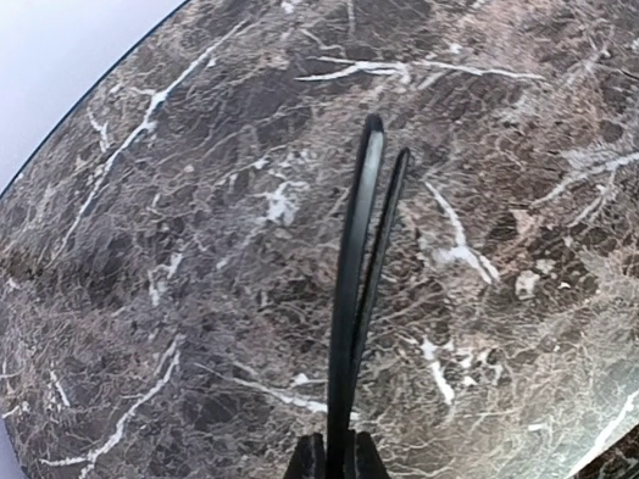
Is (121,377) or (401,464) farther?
(121,377)

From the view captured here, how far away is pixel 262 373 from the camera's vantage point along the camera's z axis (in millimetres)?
255

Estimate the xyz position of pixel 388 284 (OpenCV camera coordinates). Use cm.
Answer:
(4.0, 2.6, 24.0)

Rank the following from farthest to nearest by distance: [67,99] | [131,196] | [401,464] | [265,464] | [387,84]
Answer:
[67,99], [131,196], [387,84], [265,464], [401,464]

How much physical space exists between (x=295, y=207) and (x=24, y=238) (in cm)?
31.4

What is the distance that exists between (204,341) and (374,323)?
11.8 centimetres

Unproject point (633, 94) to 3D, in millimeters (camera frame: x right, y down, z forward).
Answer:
(204, -93, 207)

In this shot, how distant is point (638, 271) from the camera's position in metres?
0.192

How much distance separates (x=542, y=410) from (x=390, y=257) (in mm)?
126

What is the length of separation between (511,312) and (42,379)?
1.312ft

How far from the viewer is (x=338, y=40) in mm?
284

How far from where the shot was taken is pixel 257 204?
279 millimetres

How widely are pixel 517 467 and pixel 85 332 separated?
13.21 inches

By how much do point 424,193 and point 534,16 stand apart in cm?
15.6

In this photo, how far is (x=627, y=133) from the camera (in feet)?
0.674

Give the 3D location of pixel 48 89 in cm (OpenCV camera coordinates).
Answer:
(-29.0, -15.7, 36.2)

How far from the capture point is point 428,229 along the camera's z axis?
0.782 feet

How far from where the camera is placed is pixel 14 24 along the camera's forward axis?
28.1 cm

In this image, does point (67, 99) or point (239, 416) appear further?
point (67, 99)

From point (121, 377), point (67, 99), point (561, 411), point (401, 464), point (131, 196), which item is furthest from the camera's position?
point (67, 99)

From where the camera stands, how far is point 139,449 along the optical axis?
0.275m

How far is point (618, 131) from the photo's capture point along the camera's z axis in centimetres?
20.8

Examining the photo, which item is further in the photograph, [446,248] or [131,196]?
[131,196]
